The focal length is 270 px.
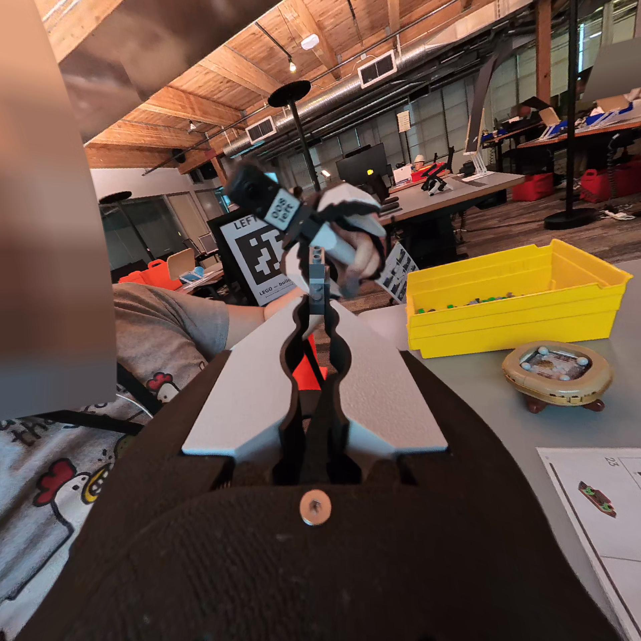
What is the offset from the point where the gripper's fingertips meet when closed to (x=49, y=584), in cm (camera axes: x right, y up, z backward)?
(-24.5, -25.4, -9.2)

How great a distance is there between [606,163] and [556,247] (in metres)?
3.69

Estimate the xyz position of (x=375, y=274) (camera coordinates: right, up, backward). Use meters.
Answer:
(0.065, 0.055, -0.317)

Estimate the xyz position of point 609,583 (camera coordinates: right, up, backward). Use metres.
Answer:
(0.217, -0.197, -0.202)

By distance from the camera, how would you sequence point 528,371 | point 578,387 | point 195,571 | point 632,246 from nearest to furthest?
1. point 195,571
2. point 578,387
3. point 528,371
4. point 632,246

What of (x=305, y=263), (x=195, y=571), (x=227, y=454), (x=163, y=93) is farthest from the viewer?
(x=163, y=93)

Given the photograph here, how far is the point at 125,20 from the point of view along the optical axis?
2313 millimetres

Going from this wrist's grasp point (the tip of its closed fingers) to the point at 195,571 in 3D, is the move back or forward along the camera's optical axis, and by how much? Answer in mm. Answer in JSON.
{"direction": "back", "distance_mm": 110}

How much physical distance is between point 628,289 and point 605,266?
0.17 meters

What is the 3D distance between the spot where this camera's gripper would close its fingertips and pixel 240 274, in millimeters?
714

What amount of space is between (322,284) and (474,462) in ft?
0.33

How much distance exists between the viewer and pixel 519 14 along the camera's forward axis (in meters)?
4.76

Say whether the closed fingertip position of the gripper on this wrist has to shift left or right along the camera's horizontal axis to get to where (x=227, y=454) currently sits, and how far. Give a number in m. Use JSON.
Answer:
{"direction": "left", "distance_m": 0.020}

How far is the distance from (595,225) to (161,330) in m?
3.45

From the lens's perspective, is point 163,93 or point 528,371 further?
point 163,93

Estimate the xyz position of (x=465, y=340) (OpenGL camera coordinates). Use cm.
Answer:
(24.5, -3.3, -45.6)

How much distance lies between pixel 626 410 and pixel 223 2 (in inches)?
133.24

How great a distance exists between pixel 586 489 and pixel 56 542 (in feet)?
1.67

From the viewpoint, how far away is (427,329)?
45.8 cm

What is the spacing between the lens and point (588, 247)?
2113mm

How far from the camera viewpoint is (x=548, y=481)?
273 mm

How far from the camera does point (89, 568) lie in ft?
0.15

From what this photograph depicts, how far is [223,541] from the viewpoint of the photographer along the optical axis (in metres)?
0.05

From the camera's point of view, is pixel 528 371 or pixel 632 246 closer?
pixel 528 371

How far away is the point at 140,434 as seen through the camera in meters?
0.07

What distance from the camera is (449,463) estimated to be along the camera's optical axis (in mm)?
61

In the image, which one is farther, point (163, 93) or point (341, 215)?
point (163, 93)
